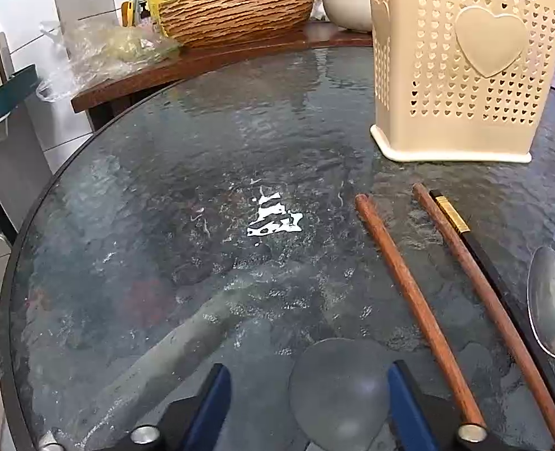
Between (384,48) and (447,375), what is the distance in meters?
0.203

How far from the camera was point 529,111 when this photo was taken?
0.651 ft

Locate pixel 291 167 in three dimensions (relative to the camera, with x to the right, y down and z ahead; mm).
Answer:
(10, -42, 244)

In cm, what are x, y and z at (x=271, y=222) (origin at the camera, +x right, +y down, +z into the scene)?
(-0.3, -0.2, 19.9)

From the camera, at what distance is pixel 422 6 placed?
0.160 meters

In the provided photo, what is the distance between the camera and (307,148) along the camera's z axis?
0.265m

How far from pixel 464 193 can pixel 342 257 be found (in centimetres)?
10.3

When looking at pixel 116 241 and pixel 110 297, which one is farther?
pixel 116 241

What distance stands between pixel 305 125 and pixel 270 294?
19.0 cm

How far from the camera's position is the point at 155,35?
69.7cm

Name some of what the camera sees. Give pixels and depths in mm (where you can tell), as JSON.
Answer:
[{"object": "woven basket", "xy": [239, 13], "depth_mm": 626}, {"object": "grey spoon", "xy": [340, 396], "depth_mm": 114}, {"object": "round glass table", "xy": [200, 215]}, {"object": "cream perforated utensil holder", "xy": [464, 65], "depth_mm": 183}]

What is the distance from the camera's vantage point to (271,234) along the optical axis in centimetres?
19.1

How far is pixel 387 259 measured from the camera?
0.161m

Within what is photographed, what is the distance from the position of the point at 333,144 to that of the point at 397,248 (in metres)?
0.124

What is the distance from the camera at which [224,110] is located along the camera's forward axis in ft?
1.188

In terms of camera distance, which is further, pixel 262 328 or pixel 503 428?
pixel 262 328

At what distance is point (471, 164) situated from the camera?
0.751ft
